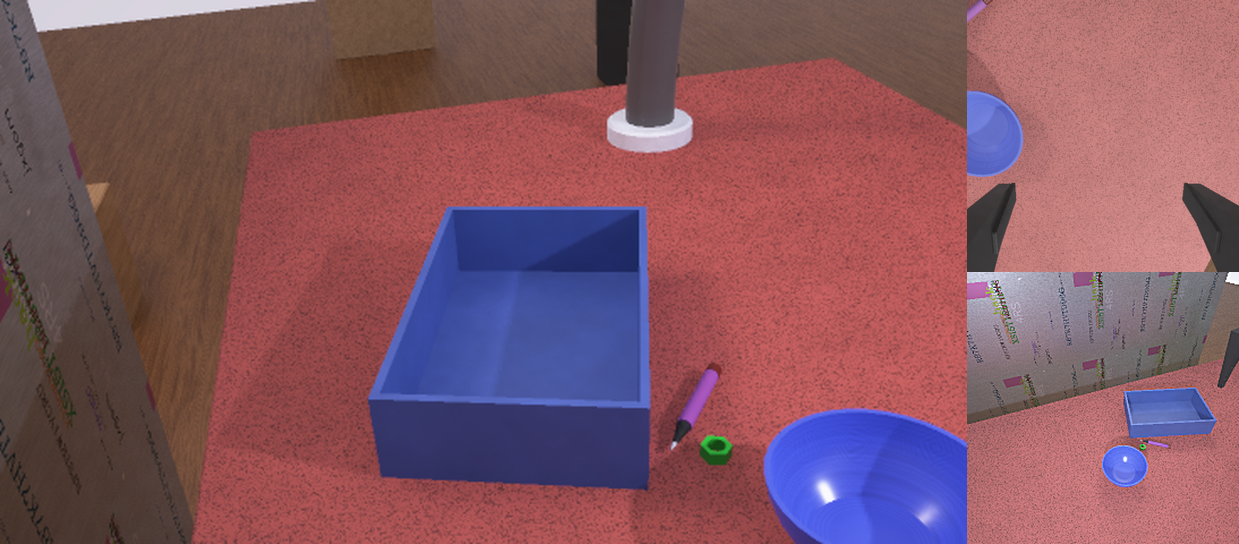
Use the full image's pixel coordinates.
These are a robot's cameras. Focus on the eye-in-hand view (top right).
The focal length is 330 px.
[INFO] camera range gap the spot at <1106, 252> over the spot at <1017, 131>: 106 mm
[INFO] camera proximity the bowl near <977, 133> vs the spot at <1061, 225>: The bowl near <977, 133>
[INFO] the spot at <1022, 47> observed depth: 409 mm
